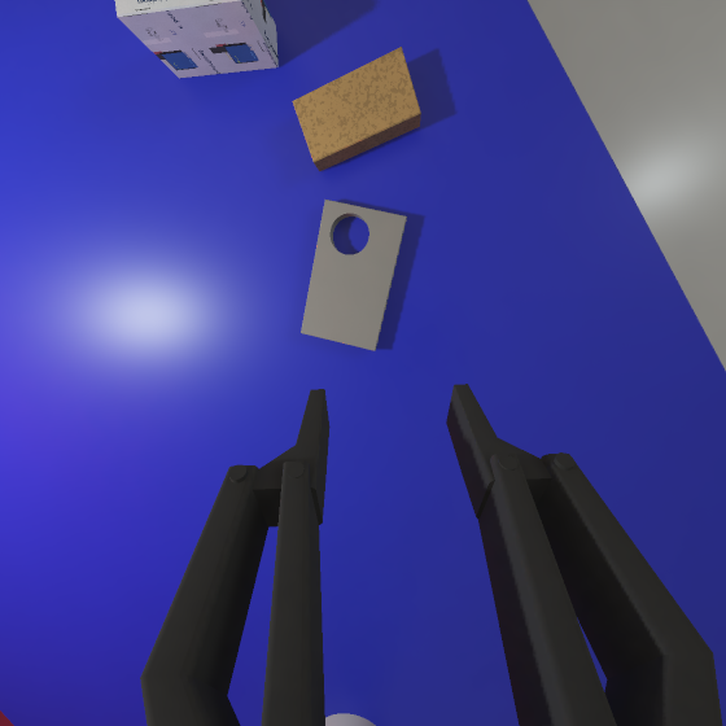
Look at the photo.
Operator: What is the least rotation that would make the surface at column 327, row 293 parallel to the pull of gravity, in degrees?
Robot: 90
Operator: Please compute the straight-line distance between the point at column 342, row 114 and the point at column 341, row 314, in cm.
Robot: 15.1
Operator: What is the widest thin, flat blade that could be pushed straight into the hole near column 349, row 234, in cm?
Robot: 3.3
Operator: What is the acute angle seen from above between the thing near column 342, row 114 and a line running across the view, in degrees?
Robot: 20
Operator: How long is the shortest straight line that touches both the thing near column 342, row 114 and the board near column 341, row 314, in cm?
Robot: 2.5
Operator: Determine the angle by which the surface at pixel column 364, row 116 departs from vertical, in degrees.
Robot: 90
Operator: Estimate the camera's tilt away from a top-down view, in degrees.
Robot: 13
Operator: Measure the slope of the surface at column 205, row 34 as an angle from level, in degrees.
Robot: 90
